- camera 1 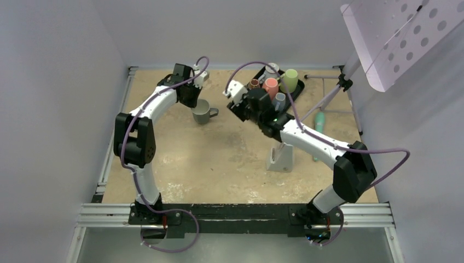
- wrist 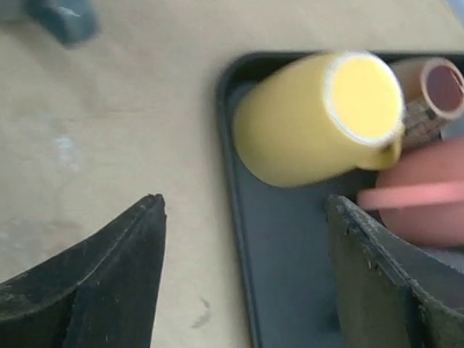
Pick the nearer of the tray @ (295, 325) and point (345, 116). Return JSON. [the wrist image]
{"answer": "point (345, 116)"}
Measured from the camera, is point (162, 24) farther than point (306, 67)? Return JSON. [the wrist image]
{"answer": true}
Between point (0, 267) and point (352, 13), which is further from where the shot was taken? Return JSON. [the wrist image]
{"answer": "point (352, 13)"}
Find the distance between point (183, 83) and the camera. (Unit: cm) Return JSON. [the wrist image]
{"answer_cm": 35.5}
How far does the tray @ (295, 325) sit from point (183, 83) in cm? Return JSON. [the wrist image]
{"answer_cm": 18.8}
